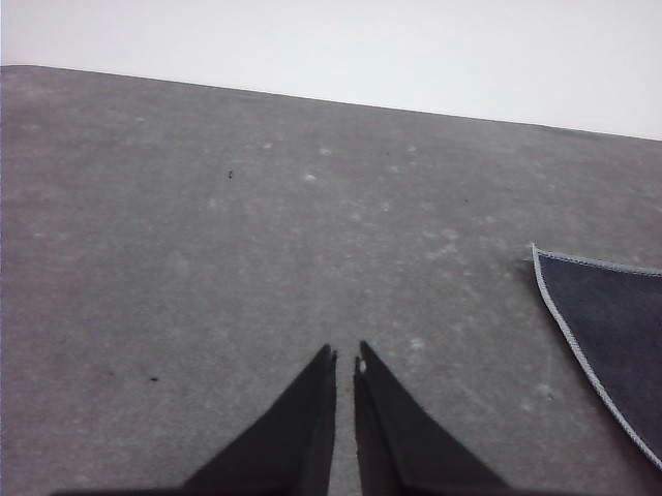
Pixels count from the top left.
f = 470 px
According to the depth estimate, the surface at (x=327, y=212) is 42.3 cm from the camera.
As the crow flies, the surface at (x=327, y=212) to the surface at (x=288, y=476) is 35.9 cm.
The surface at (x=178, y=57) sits 65.4 cm from the camera.
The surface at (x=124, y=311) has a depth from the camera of 28.5 cm.
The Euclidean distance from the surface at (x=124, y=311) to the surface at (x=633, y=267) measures 40.5 cm.
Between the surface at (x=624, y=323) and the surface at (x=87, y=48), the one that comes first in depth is the surface at (x=624, y=323).
